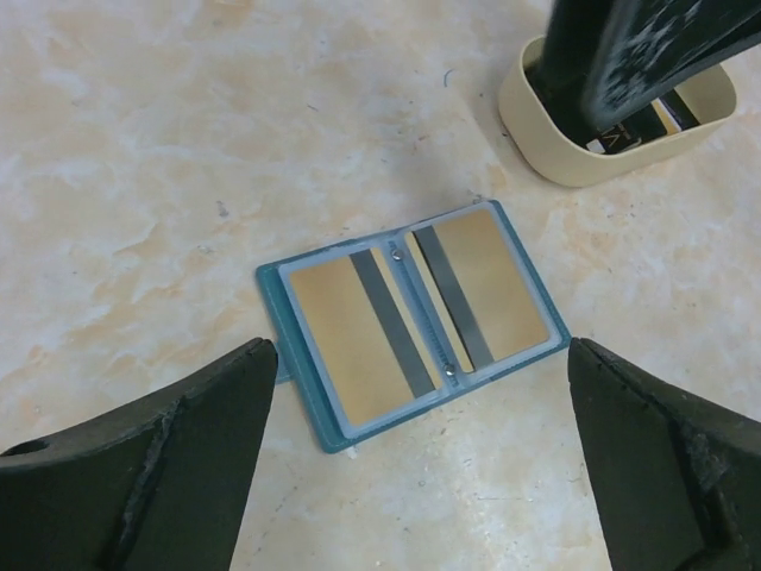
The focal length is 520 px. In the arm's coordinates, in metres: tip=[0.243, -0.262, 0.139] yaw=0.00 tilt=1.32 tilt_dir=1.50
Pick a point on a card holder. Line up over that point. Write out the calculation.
Card holder: pixel (312, 387)
Spot straight below the gripper: (356, 422)
Gap right in the image ≈ -0.022 m
Gap up in the image ≈ 0.017 m
Image right, in the arm's axes = (cos(yaw), sin(yaw)) = (cos(0.00), sin(0.00)) = (1.000, 0.000)
Image up, in the arm's axes = (-sin(yaw), cos(yaw)) = (0.000, 1.000)
Move = gap right × image right + gap up × image up = -0.022 × (1.000, 0.000) + 0.017 × (0.000, 1.000) = (-0.022, 0.017) m
New position = tip + move = (0.243, -0.262) + (-0.022, 0.017) = (0.221, -0.245) m
Length of the move = √((-0.022)² + 0.017²) = 0.028 m
Lined up before the move (within 0.02 m)? 0.028 ≥ 0.02, so no
